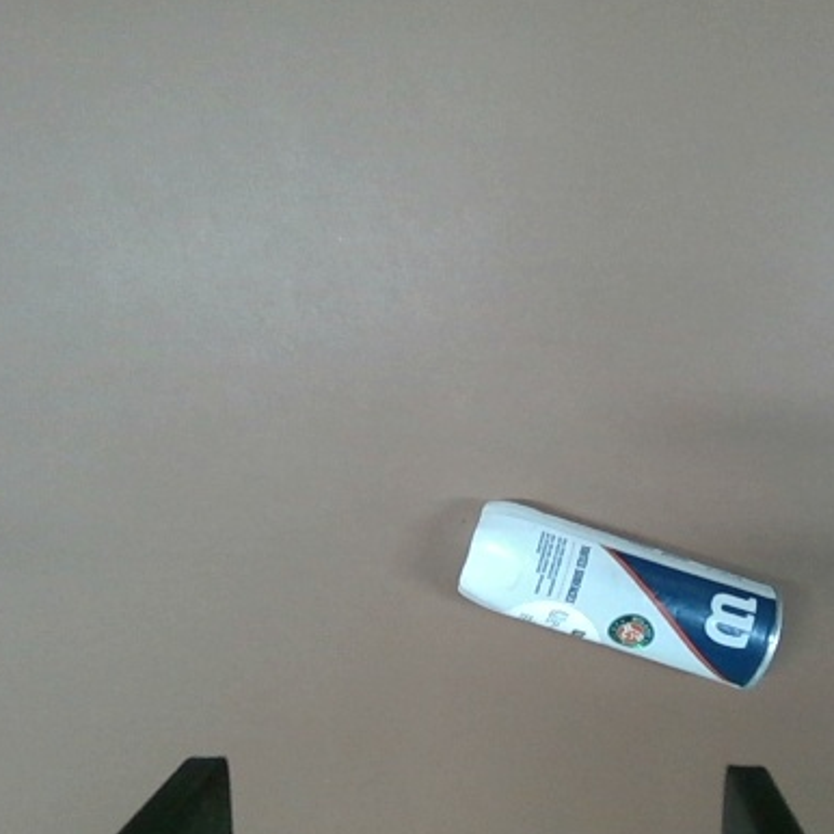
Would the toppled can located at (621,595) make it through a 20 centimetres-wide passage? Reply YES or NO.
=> YES
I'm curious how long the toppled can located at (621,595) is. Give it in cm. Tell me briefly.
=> About 21.4 centimetres.
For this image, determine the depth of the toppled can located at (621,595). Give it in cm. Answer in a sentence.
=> I'd say 54.5 centimetres.
